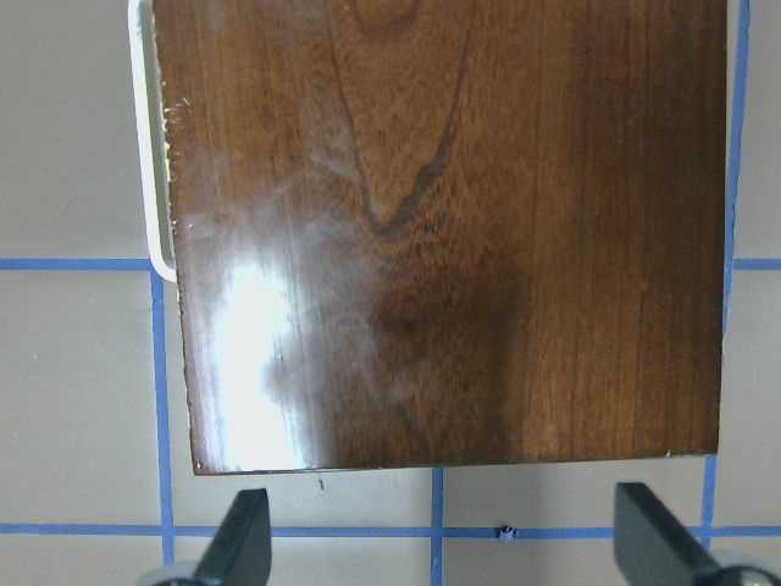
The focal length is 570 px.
vertical TCP jog to the white handle seen at (150, 160) in wrist frame: Up: 4.5 inches.
lateral correction for the white handle seen at (150, 160): Left.
axial distance tip to the white handle seen at (150, 160): 6.6 inches.
